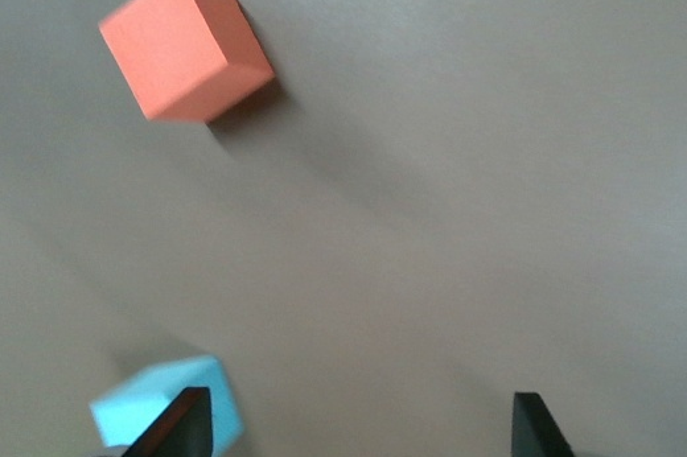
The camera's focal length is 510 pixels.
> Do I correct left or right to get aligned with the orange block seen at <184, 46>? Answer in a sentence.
Aligning the TCP with the orange block seen at <184, 46> requires a shift to the left.
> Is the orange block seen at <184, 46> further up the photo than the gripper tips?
Yes.
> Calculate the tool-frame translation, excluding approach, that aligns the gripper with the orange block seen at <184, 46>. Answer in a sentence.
The in-plane displacement from the gripper axis to the orange block seen at <184, 46> amounts to 10.6 centimeters to the left and 14.9 centimeters up.
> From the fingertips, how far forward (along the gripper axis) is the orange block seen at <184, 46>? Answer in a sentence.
Depth-wise, along the approach, the orange block seen at <184, 46> lies in front of the fingers by 12.9 centimeters.
